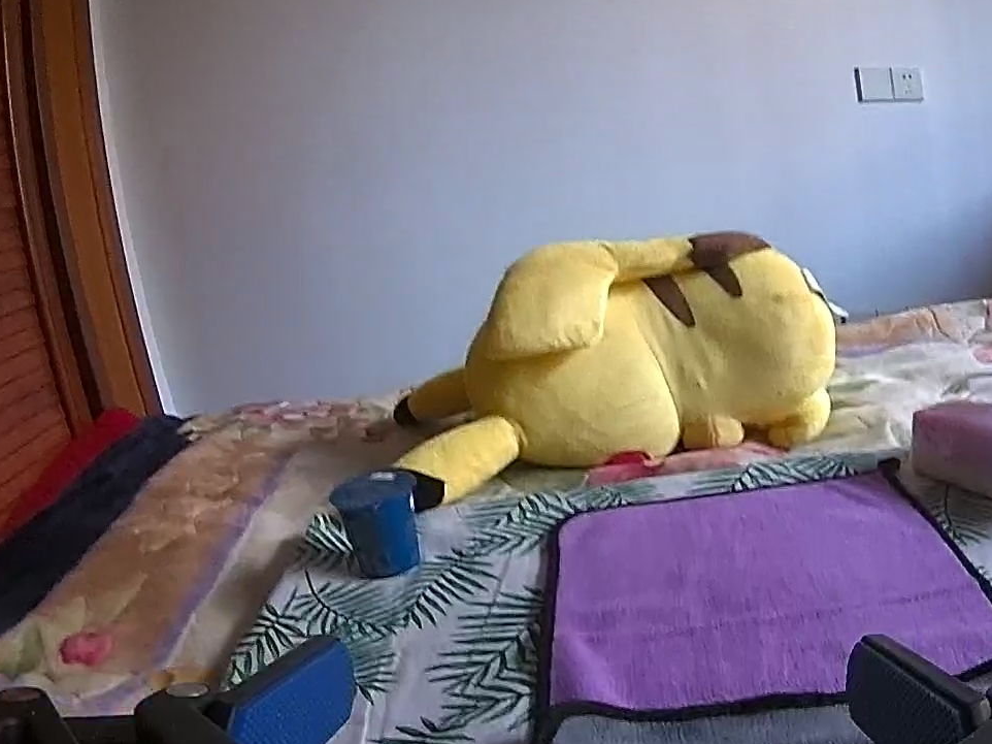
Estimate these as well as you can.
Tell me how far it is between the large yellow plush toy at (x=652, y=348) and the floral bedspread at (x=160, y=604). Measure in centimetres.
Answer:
53.1 centimeters
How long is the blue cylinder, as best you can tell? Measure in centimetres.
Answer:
8.3 centimeters
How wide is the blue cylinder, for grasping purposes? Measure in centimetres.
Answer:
5.6 centimeters
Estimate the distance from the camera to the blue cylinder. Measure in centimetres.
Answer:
56.0 centimeters
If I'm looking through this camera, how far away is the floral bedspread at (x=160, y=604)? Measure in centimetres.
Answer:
56.9 centimeters
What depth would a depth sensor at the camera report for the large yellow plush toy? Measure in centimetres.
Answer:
77.7 centimeters
